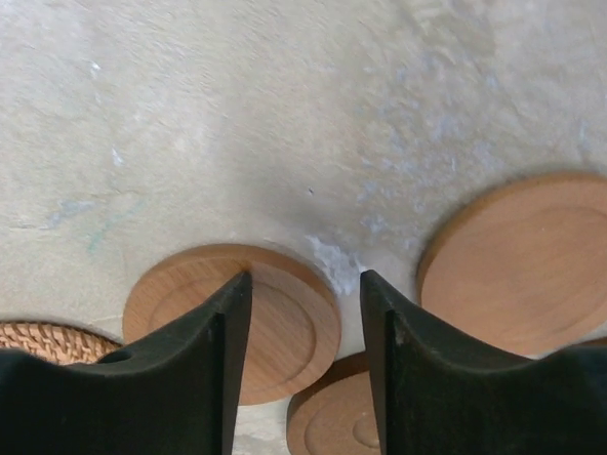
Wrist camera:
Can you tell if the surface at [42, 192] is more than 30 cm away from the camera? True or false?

False

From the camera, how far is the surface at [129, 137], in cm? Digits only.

12.8

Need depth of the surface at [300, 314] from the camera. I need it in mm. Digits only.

163

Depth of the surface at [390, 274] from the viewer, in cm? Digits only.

16.0

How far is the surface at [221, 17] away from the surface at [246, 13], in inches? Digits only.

0.3

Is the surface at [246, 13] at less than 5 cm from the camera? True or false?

False

